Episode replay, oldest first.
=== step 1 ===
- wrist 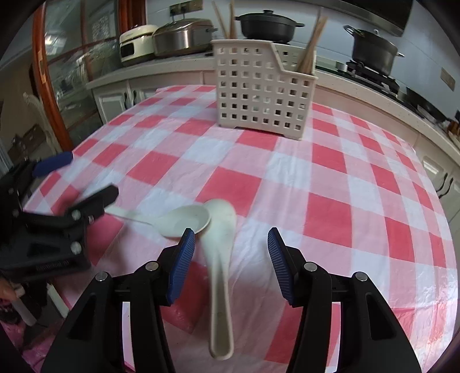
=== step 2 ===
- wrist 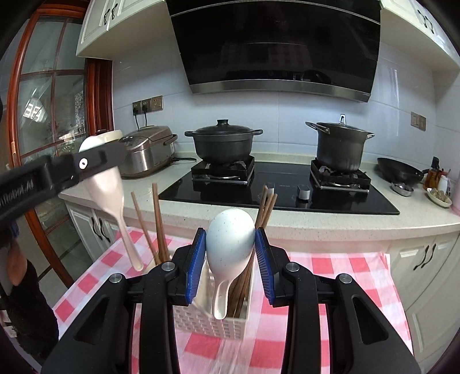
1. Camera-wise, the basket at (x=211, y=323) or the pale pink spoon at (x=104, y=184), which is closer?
pale pink spoon
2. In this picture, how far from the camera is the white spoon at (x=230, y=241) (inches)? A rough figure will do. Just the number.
5
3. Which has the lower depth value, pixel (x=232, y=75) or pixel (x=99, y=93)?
pixel (x=232, y=75)
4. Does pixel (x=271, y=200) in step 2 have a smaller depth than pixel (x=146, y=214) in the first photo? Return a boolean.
false
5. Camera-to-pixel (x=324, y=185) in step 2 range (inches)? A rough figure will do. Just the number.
22
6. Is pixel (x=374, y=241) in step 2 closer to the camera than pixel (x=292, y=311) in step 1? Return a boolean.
false
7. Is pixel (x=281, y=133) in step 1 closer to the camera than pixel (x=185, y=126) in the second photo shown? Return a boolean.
true
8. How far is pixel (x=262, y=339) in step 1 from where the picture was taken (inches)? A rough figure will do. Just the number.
4
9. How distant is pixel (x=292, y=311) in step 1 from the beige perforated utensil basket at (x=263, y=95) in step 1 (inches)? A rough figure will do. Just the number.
10
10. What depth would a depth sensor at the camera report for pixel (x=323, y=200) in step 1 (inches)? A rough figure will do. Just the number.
7
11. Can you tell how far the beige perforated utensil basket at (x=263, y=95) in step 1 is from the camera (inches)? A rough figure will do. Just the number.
9
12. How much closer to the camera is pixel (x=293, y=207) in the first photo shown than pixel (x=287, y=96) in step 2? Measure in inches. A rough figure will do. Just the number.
24
